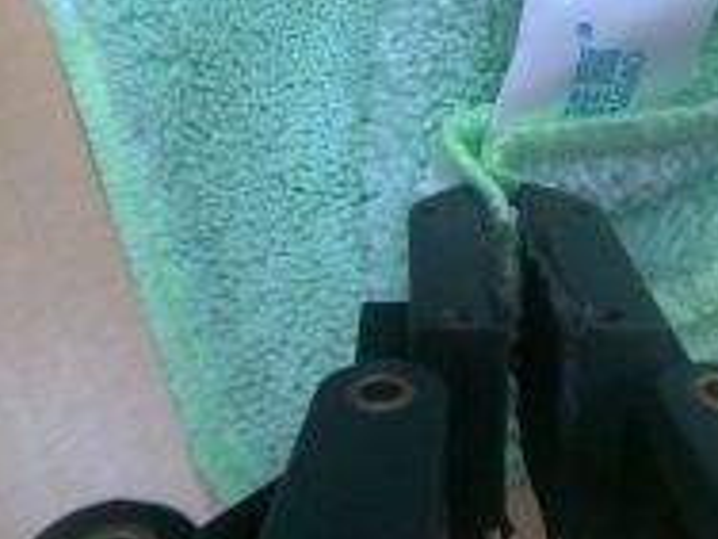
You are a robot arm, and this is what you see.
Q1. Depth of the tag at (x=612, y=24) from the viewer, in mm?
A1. 90

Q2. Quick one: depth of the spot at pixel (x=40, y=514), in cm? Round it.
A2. 13

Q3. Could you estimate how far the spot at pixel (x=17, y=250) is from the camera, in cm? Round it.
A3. 15

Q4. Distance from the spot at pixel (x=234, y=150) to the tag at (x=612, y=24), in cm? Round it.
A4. 5

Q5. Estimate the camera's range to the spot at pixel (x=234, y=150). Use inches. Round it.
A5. 4

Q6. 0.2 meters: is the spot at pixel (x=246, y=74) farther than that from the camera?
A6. No.

